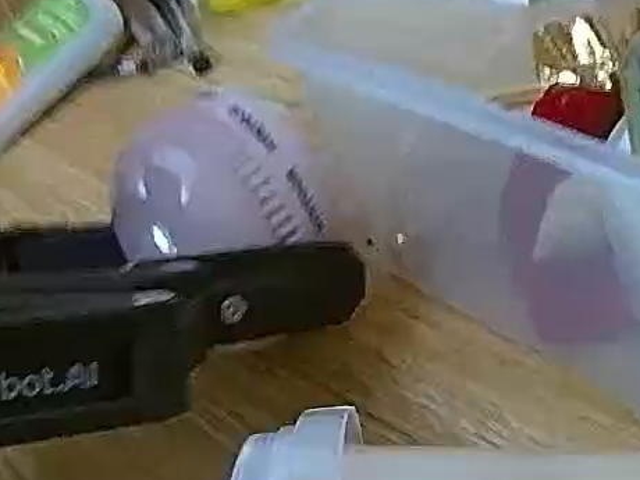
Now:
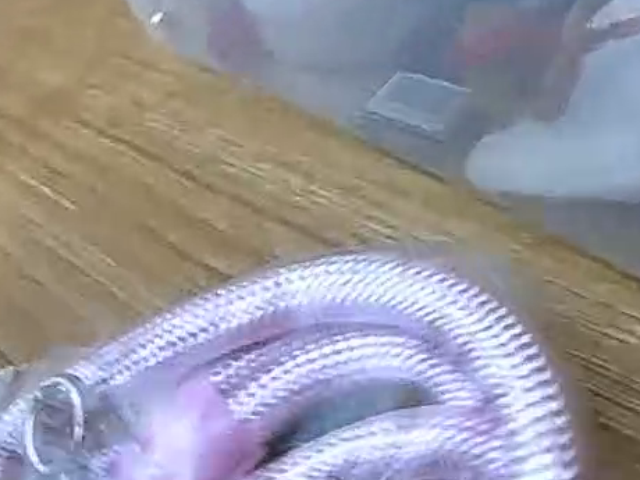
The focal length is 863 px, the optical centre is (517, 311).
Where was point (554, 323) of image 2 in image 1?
out of view
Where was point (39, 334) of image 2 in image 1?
out of view
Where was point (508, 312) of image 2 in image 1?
out of view
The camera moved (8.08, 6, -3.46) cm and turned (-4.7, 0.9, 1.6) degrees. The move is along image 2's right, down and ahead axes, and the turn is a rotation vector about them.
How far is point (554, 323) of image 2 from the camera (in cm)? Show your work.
Same point in image 1: out of view, so can't triangulate
Estimated depth ≈ 16.4 cm
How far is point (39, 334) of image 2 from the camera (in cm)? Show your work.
Same point in image 1: out of view, so can't triangulate
Estimated depth ≈ 18.9 cm
